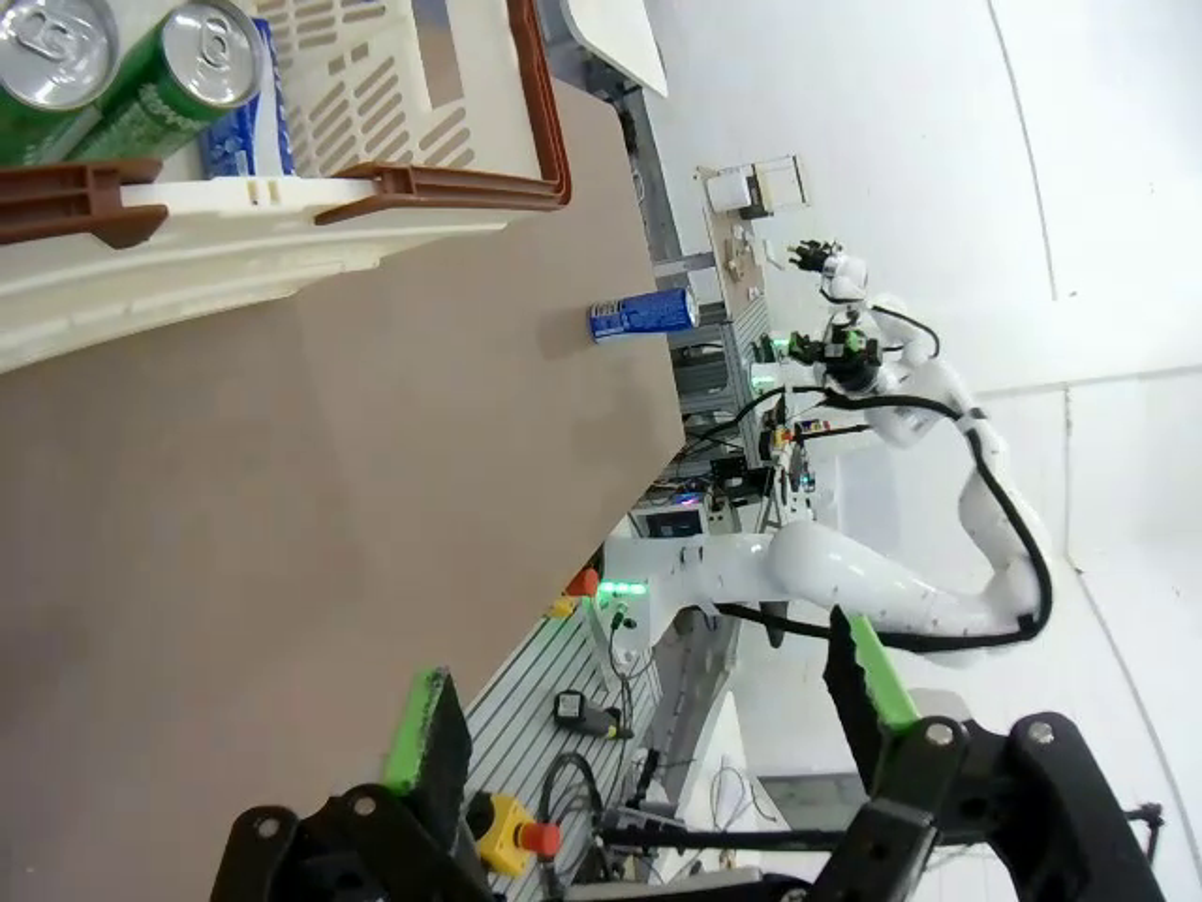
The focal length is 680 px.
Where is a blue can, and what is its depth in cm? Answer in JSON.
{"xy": [662, 311], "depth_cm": 81.5}
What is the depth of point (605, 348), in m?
0.894
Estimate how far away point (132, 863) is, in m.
0.238
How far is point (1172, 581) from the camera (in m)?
3.428
